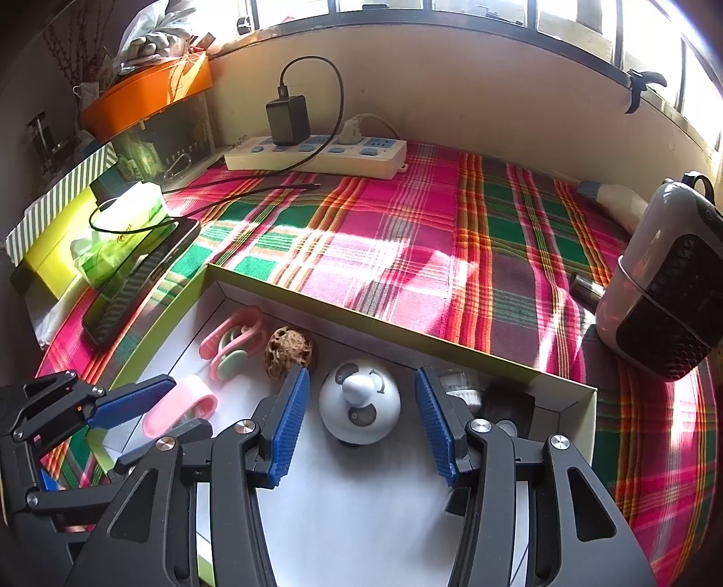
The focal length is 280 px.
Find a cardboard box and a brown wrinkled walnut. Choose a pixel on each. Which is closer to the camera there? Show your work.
Cardboard box: pixel (365, 510), depth ≈ 10.3 cm
Brown wrinkled walnut: pixel (289, 347), depth ≈ 12.9 cm
Comparison: 10.3 < 12.9
Closer to the camera: cardboard box
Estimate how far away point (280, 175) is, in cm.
31.1
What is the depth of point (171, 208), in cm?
29.1
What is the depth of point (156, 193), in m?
0.241
